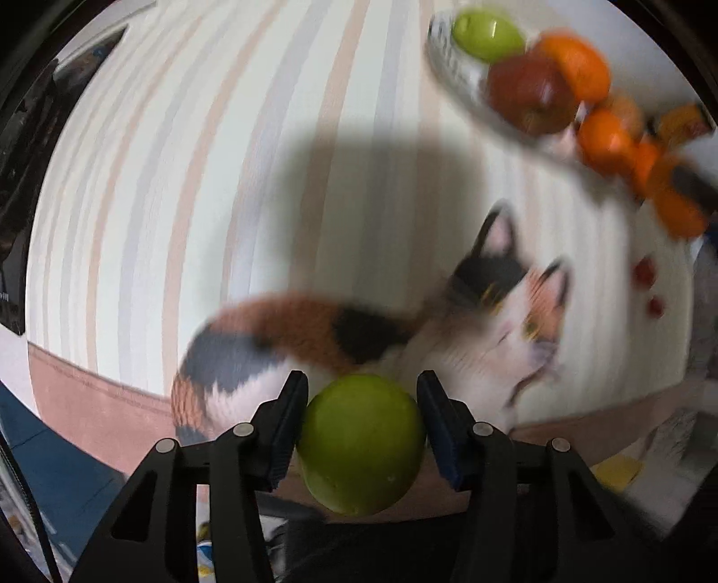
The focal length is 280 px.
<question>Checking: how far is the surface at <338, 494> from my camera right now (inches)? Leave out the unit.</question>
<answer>3.2</answer>
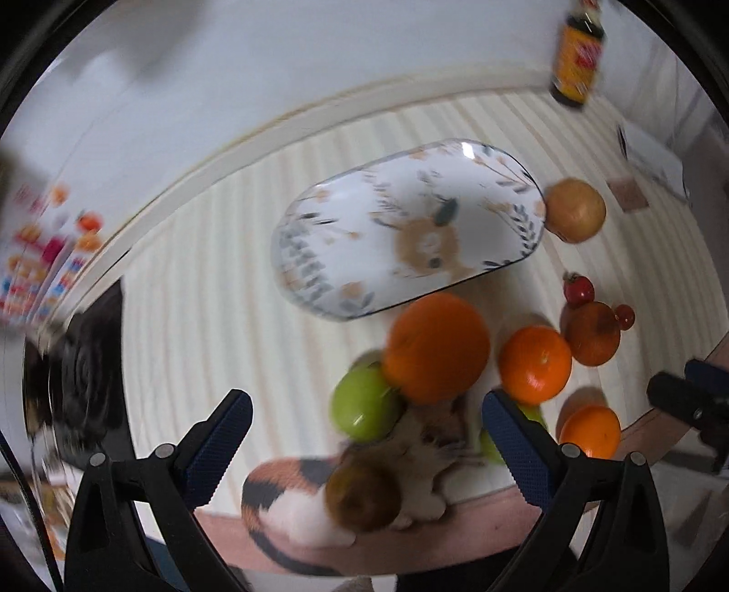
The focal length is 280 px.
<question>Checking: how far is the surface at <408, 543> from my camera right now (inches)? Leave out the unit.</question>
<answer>8.4</answer>
